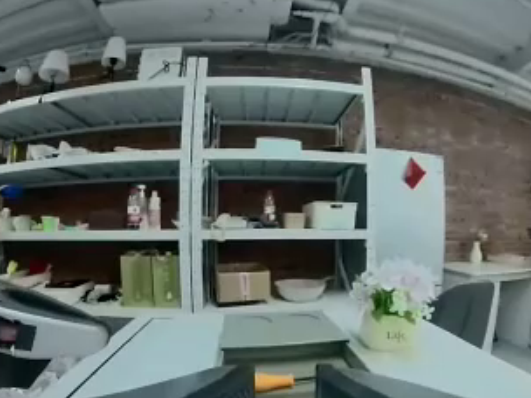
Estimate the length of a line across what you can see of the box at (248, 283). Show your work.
Real span ≈ 28.5 cm
Endpoints: (215, 283), (269, 283)
Span in the image = 269 − 215 = 54 px
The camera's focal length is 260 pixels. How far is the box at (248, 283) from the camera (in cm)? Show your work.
Distance = focal length × real span / span in the image = 260 × 28.5 / 54 = 137.2 cm
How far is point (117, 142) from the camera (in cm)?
179.8
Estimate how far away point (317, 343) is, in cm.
45.7
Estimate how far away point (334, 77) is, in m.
2.018
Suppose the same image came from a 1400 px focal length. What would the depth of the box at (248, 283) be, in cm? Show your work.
Distance = focal length × real span / span in the image = 1400 × 28.5 / 54 = 738.9 cm
